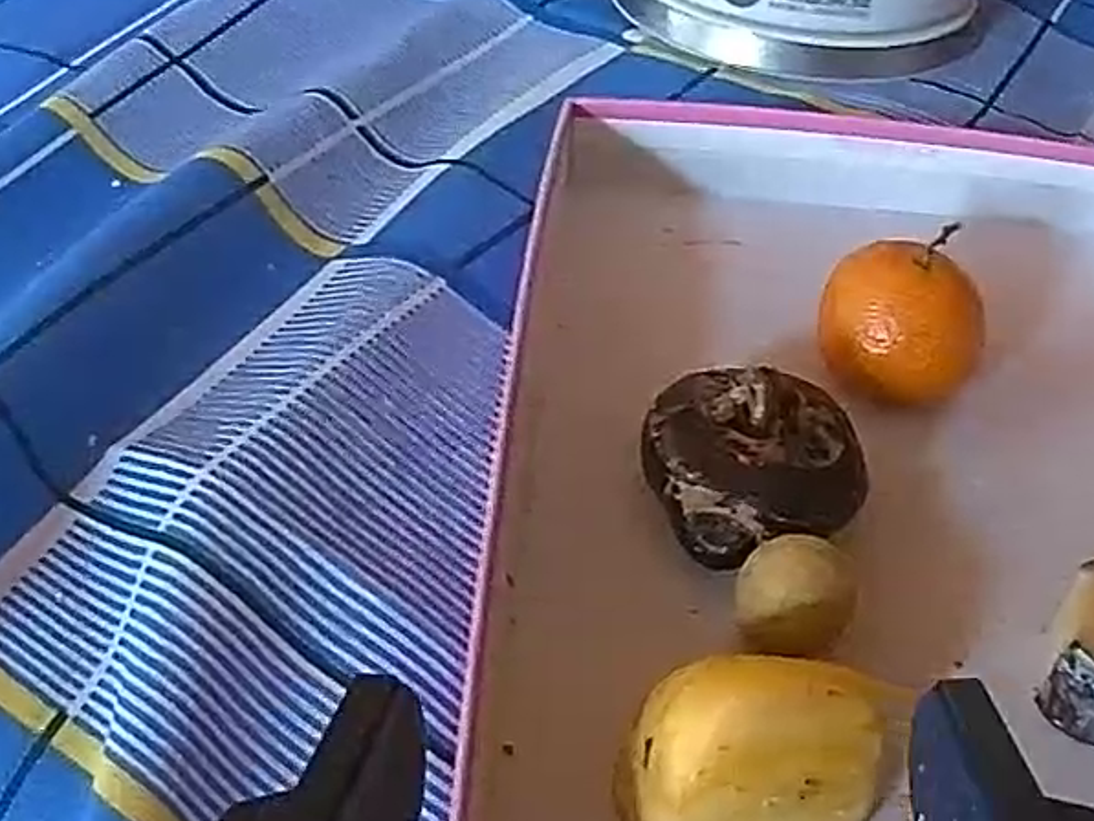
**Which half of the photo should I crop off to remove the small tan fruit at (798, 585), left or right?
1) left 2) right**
2

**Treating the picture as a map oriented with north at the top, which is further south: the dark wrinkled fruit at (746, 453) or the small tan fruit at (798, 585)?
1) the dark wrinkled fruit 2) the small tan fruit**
2

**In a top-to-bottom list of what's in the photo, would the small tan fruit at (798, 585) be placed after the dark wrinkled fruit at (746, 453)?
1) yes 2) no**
1

